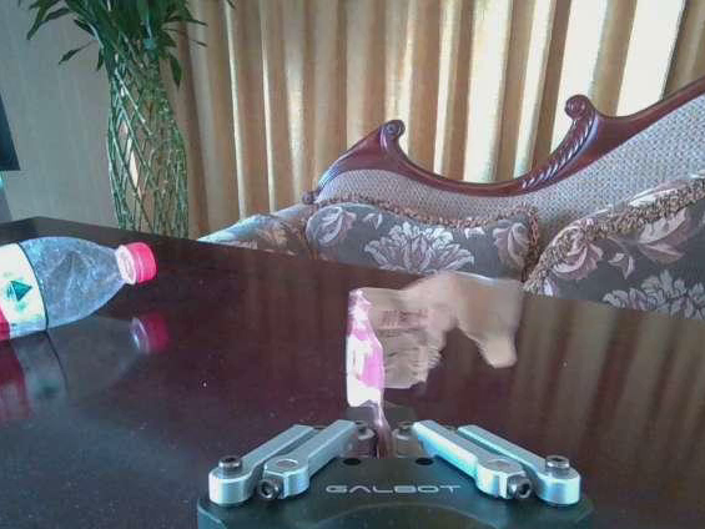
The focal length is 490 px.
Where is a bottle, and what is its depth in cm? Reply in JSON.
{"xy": [24, 287], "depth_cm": 32.9}
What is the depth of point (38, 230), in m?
0.634
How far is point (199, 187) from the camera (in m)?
2.724
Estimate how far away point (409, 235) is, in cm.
143.9
